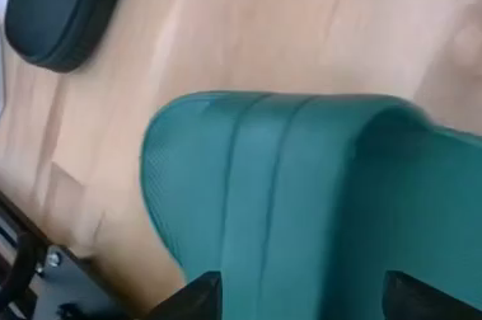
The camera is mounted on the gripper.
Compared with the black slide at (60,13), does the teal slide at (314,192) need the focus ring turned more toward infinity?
No.
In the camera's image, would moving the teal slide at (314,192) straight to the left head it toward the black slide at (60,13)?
Yes.
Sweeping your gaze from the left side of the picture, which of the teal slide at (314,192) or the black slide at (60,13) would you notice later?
The teal slide.
